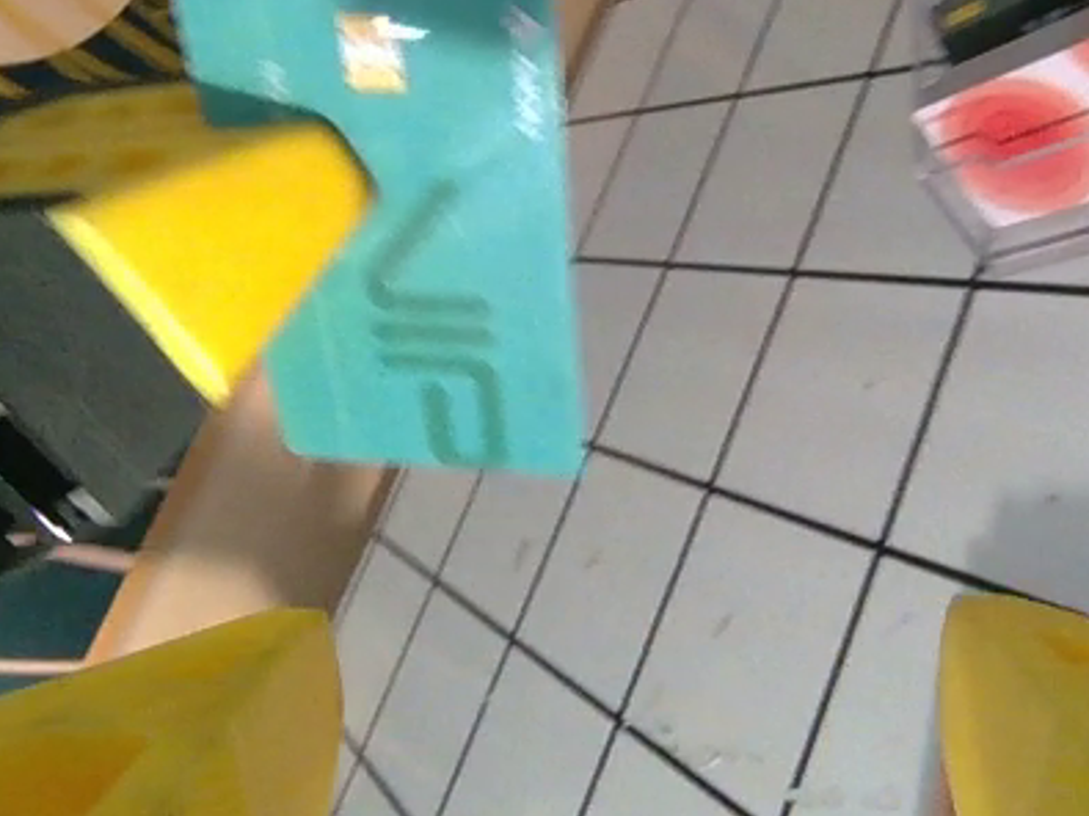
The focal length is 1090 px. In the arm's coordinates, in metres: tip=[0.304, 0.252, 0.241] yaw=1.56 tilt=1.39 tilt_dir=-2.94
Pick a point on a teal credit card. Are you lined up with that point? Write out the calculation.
Teal credit card: at (431, 249)
Where the gripper would land if lowered vertically: below the picture
Gap right in the picture ~ -0.035 m
Gap up in the picture ~ 0.078 m
Picture right, in the arm's axes = (cos(yaw), sin(yaw)) = (cos(1.56), sin(1.56)) = (0.011, 1.000)
Picture up, in the arm's axes = (-sin(yaw), cos(yaw)) = (-1.000, 0.011)
Move = gap right * picture right + gap up * picture up = -0.035 * (0.011, 1.000) + 0.078 * (-1.000, 0.011) = (-0.078, -0.034) m
New position = tip + move = (0.304, 0.252) + (-0.078, -0.034) = (0.226, 0.218) m
Length of the move = sqrt((-0.078)**2 + (-0.034)**2) = 0.085 m
Lined up (within 0.02 m)? 0.085 >= 0.02, so no
